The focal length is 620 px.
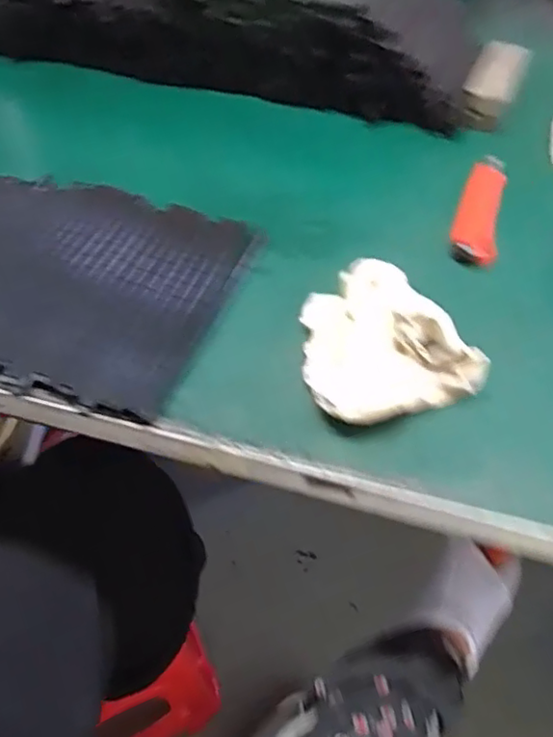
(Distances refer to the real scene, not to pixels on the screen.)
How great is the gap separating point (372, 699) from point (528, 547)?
0.127m

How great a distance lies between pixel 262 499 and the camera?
112.6 cm

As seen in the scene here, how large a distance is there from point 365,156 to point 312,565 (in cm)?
75.0

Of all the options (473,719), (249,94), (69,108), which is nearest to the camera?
(249,94)

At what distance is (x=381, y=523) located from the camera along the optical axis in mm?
1063

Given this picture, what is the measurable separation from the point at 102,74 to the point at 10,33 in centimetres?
10.1

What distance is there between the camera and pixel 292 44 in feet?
1.744

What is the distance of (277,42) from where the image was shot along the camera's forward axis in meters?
0.535

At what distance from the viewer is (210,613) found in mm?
1038

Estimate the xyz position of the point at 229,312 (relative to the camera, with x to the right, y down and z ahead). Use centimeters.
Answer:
(-2.6, -3.3, 37.8)

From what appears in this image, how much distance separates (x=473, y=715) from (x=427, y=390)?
93.2 centimetres

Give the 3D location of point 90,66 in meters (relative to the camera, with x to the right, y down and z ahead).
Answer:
(-0.179, -0.294, 0.639)

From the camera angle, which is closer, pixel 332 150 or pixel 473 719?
pixel 332 150

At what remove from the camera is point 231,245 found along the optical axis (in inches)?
16.55

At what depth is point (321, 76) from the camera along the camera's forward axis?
53.9 centimetres

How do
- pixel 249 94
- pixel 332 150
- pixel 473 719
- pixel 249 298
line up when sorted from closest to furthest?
1. pixel 249 298
2. pixel 332 150
3. pixel 249 94
4. pixel 473 719

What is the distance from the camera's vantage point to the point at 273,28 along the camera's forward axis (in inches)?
21.06

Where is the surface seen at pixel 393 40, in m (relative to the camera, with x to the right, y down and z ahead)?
(0.099, -0.268, 0.518)

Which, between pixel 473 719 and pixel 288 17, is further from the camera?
pixel 473 719

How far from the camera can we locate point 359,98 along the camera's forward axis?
1.772 ft

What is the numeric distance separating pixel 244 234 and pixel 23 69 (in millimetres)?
394

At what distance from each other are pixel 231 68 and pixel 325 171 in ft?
0.505

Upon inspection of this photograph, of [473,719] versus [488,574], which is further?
[473,719]
